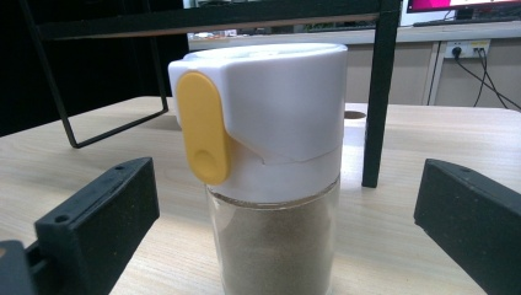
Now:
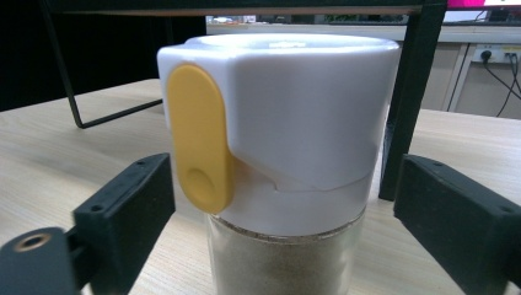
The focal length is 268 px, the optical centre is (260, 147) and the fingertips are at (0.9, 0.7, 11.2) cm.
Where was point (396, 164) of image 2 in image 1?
[374, 154]
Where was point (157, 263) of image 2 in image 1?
[165, 259]
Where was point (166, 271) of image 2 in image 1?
[173, 265]
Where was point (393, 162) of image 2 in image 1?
[372, 153]
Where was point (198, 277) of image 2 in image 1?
[203, 267]
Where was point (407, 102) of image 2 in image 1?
[377, 96]
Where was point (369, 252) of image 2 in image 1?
[354, 232]
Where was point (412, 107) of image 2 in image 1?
[382, 100]
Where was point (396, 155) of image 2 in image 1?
[373, 146]
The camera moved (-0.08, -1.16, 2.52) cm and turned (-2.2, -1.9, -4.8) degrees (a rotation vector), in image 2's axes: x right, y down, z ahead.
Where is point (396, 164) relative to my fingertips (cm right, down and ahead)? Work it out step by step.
Same point in image 1: (374, 154)
Lens distortion: small
With the camera's turn undone = (374, 154) rotated by (2.2, 1.9, 4.8) degrees = (384, 154)
Disparity in x = 384 - 396 = -12 px
Pixels from centre = 384 - 260 = 124 px
Depth = (focal length * move right - pixels from centre * move ahead) / disparity = (268 * (-0.08) - 124 * 2.52) / (-12) = (-21.44 - 312.48) / (-12) = -333.92 / (-12) = 27.8 cm
Right of the camera = (x - centre x) * depth / focal length = (396 - 260) * 27.8 / 268 = 14.1 cm
Down from the camera = (y - centre y) * depth / focal length = (164 - 147) * 27.8 / 268 = 1.8 cm
From the fingertips = (right, down, depth) - fingertips = (14.1, 1.8, 27.8) - (0.9, 0.7, 11.2) = (13.2, 1.1, 16.6) cm
Is that point where the fingertips would close? no
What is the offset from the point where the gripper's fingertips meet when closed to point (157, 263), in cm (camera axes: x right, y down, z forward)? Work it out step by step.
Same point in image 1: (165, 259)
Lens distortion: small
With the camera's turn undone = (165, 259) rotated by (2.2, 1.9, 4.8) degrees = (168, 238)
Disparity in y = 238 - 263 = -25 px
Pixels from centre = 238 - 147 = 91 px
Depth = (focal length * move down - pixels from centre * move ahead) / disparity = (268 * (-1.16) - 91 * 2.52) / (-25) = (-310.88 - 229.32) / (-25) = -540.2 / (-25) = 21.6 cm
Right of the camera = (x - centre x) * depth / focal length = (157 - 260) * 21.6 / 268 = -8.3 cm
Down from the camera = (y - centre y) * depth / focal length = (263 - 147) * 21.6 / 268 = 9.3 cm
From the fingertips = (right, down, depth) - fingertips = (-8.3, 9.3, 21.6) - (0.9, 0.7, 11.2) = (-9.2, 8.6, 10.4) cm
Is that point where the fingertips would close? no
